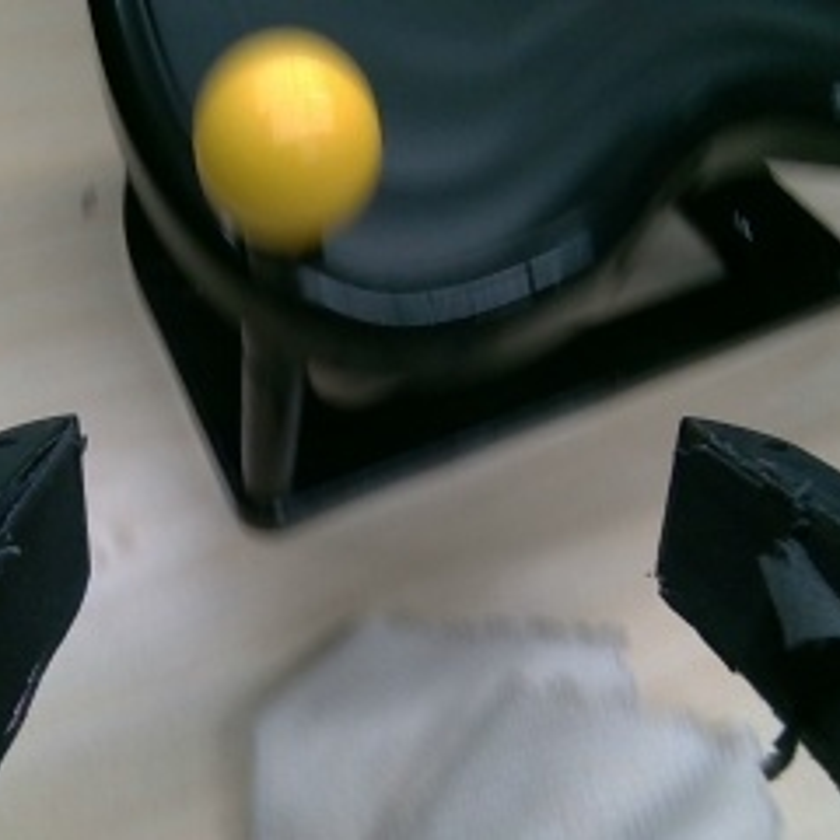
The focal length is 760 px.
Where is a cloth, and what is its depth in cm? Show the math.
Pixel: (449, 729)
Edge pixels: (257, 729), (715, 729)
Size in pixels = 715 - 257 = 458 px
Physical size ~ 12.9 cm
Depth = focal length * physical size / size in pixels = 760 * 12.9 / 458 = 21.4 cm
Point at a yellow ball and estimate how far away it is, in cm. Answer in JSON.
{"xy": [288, 138], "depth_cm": 11.8}
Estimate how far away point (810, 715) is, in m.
0.072
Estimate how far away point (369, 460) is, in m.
0.244
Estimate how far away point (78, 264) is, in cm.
28.9
